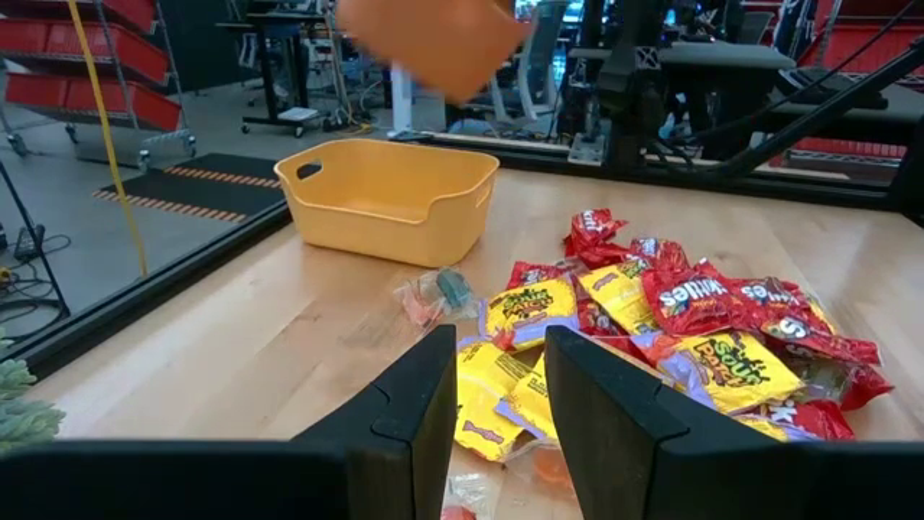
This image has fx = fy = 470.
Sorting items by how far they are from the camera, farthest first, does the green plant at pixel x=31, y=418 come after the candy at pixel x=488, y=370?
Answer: yes
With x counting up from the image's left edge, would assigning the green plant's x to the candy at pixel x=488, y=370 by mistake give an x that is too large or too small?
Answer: too small
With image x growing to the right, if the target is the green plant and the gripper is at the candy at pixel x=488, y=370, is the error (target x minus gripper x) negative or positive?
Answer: negative
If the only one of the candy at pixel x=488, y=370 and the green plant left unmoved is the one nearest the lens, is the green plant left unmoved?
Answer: yes
